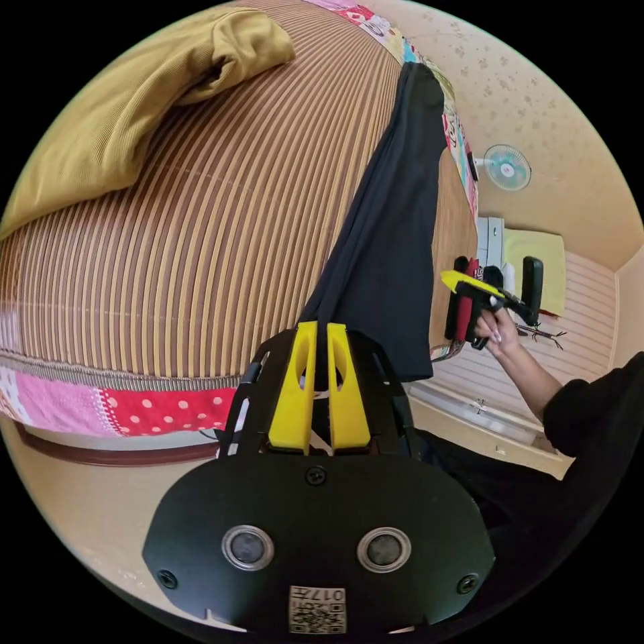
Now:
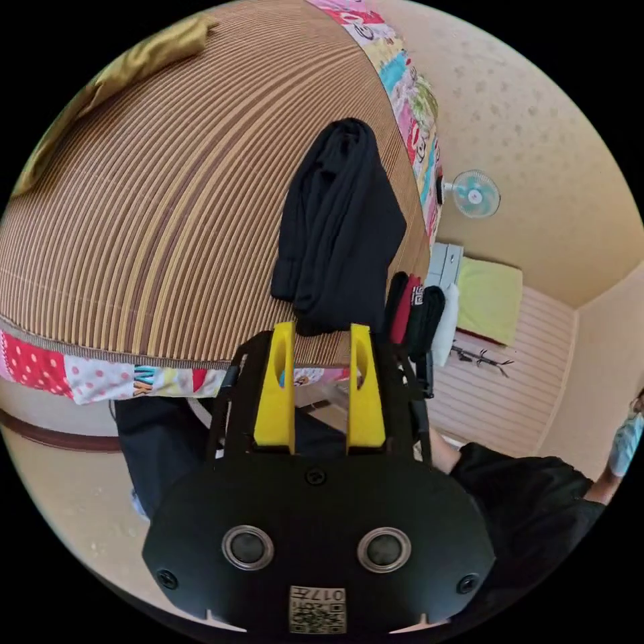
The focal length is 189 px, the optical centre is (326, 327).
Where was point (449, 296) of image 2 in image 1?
[506, 274]
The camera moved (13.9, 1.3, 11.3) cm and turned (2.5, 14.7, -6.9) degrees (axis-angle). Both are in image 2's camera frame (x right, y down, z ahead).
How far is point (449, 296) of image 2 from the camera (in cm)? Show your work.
Same point in image 1: (506, 274)
Lens distortion: too large to triangulate
Depth by eye ≈ 77.9 cm
